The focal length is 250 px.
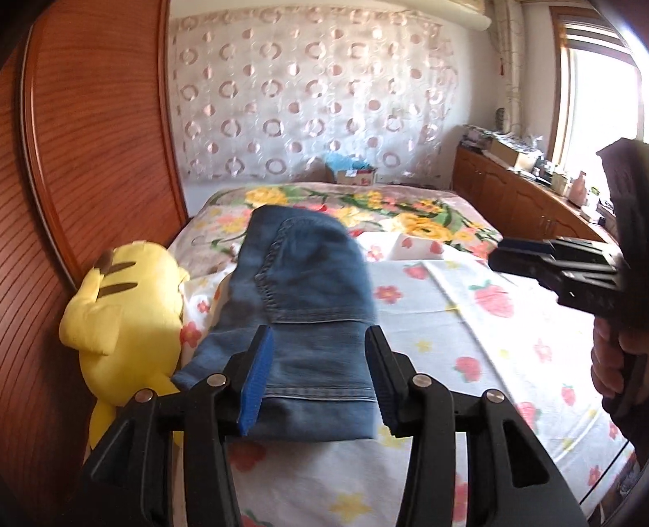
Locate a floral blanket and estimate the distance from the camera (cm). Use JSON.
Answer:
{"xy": [367, 201], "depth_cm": 123.2}

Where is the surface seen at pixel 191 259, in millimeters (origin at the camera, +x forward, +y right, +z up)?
(715, -411, 15)

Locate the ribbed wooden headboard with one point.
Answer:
[79, 160]

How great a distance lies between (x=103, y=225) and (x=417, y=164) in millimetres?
2152

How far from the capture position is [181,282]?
549 mm

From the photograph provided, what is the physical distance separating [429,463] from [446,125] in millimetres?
2351

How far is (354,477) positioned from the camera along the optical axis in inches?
5.83

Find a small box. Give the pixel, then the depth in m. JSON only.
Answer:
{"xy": [353, 172], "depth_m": 1.801}

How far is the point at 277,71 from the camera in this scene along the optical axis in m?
1.45

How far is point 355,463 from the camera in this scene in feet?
0.52

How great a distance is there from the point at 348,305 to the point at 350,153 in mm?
1933

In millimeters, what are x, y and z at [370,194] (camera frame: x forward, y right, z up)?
(1307, 243, 366)

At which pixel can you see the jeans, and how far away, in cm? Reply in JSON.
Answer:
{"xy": [301, 308], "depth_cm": 22.1}

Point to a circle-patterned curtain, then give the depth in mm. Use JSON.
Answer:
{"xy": [309, 99], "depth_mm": 1614}

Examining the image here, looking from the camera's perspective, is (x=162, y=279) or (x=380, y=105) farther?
(x=380, y=105)

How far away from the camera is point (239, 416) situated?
64 mm

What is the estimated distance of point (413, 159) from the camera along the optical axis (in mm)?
1933

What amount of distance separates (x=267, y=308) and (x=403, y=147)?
205.2 centimetres

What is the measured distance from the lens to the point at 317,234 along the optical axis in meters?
0.29

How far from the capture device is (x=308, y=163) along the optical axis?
191.4 centimetres

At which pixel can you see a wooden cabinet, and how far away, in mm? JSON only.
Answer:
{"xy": [523, 201], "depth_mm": 1288}

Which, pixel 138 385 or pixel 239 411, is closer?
pixel 239 411

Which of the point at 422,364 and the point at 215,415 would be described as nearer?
the point at 215,415
